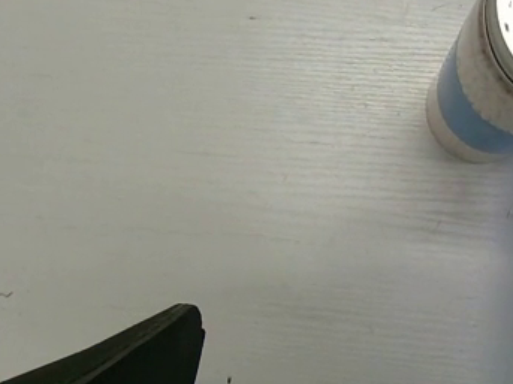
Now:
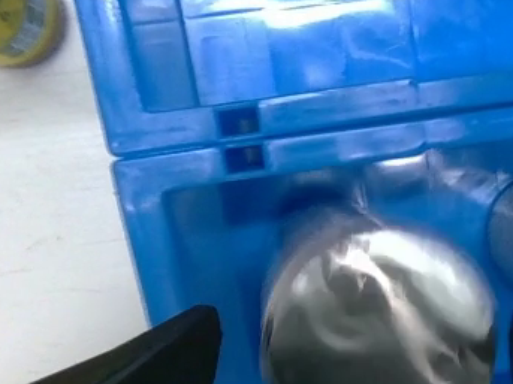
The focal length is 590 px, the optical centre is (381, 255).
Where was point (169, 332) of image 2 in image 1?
on the gripper
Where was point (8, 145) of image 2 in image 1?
out of view
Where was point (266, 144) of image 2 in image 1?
moved
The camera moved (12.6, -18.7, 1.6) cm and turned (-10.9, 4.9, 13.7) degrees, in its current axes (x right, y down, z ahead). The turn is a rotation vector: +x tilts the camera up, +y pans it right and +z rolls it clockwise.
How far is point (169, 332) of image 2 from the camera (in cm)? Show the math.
Match in image 1: it moves with the camera, so can't triangulate
Depth ≈ 12.1 cm
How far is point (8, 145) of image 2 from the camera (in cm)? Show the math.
Match in image 1: out of view, so can't triangulate
Depth ≈ 25.8 cm
